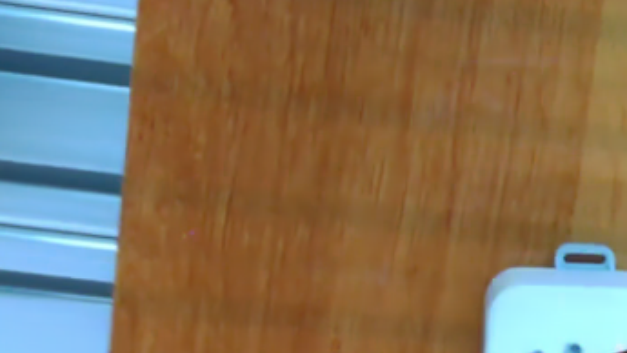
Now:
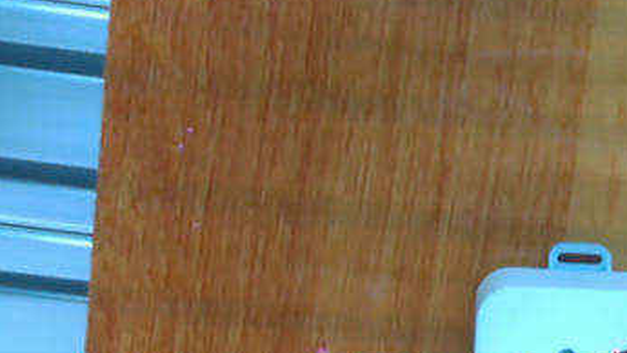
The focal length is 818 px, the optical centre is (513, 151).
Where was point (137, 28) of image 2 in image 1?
[162, 40]
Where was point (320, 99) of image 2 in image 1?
[338, 107]
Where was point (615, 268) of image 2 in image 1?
[618, 267]
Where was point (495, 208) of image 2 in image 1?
[504, 211]
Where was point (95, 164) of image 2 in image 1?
[117, 170]
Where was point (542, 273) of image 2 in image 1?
[549, 273]
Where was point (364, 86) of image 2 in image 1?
[379, 94]
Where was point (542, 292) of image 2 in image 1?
[549, 290]
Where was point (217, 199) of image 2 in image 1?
[238, 203]
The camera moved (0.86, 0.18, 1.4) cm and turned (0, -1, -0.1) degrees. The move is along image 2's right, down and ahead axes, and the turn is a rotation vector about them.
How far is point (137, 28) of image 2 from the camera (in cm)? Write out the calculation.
Same point in image 1: (162, 40)
Lens distortion: small
With the camera's turn undone = (162, 40) rotated by (0, 1, 0.1) degrees = (179, 40)
Parallax in x = 179 - 137 = 42 px
Pixels from centre = 179 - 513 = -334 px
Depth = (focal length · move right - pixels from centre · move ahead) / parallax = (818 · 0.86 - (-334) · 1.4) / 42 = (703.48 - (-467.6)) / 42 = 1171.08 / 42 = 27.9 cm
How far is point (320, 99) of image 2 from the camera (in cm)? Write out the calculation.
Same point in image 1: (338, 107)
Lens distortion: small
With the camera's turn undone = (338, 107) rotated by (0, 1, 0.1) degrees = (353, 107)
Parallax in x = 353 - 320 = 33 px
Pixels from centre = 353 - 513 = -160 px
Depth = (focal length · move right - pixels from centre · move ahead) / parallax = (818 · 0.86 - (-160) · 1.4) / 33 = (703.48 - (-224)) / 33 = 927.48 / 33 = 28.1 cm
